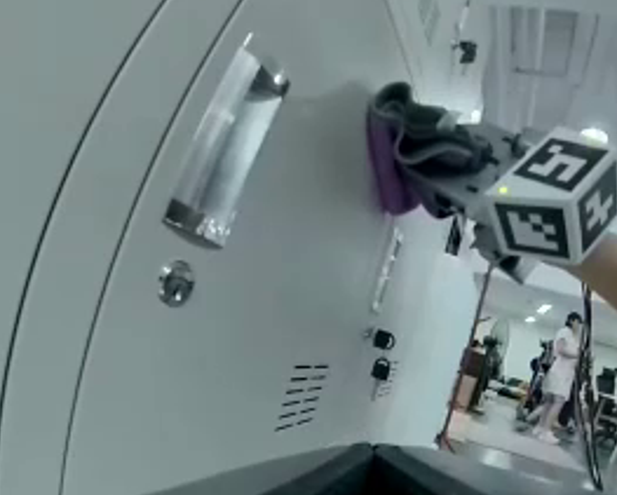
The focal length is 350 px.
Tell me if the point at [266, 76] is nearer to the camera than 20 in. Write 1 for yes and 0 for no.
1
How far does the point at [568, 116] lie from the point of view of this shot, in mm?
4190 mm
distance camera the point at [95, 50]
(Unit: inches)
4 in
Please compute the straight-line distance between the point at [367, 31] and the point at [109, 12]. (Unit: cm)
21 cm
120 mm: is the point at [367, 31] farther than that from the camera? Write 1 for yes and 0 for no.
1
